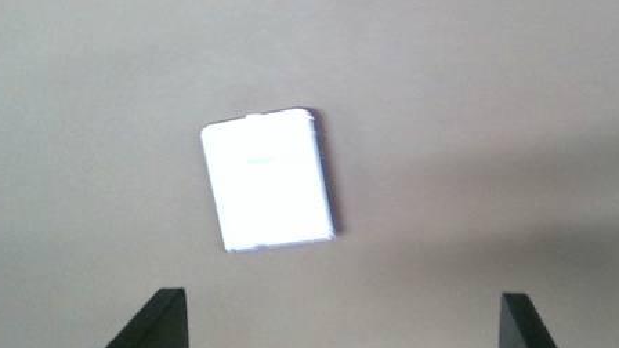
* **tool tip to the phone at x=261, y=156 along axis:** 0.200 m
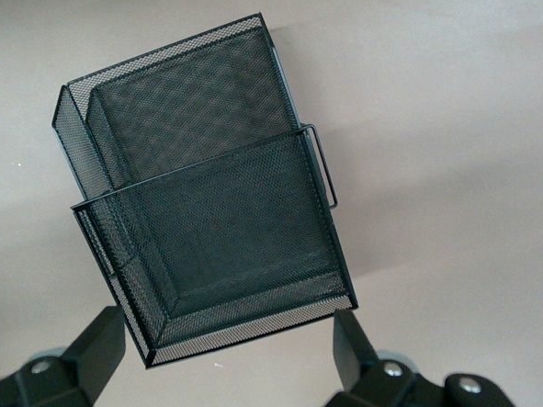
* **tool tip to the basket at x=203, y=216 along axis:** 0.341 m
